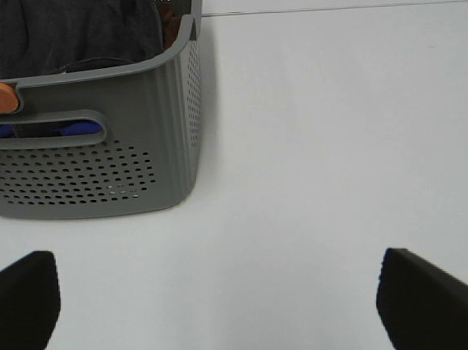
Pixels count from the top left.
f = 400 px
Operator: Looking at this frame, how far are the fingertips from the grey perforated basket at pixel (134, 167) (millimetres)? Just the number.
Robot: 267
